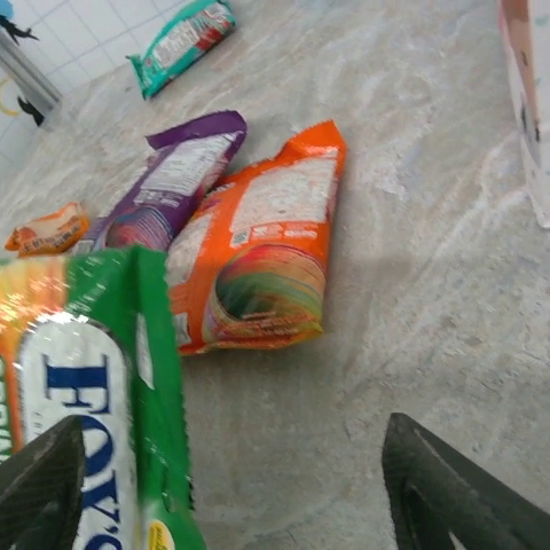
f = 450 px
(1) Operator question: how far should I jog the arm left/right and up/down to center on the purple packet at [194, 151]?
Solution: Left: 3.0 cm, up: 0.6 cm.
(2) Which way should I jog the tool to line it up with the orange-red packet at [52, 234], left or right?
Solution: Left.
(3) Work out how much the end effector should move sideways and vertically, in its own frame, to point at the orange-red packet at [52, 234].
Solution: Left: 18.3 cm, down: 8.9 cm.
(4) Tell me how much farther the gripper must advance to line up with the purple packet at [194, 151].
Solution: 29.0 cm.
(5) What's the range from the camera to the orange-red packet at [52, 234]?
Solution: 45.6 cm.
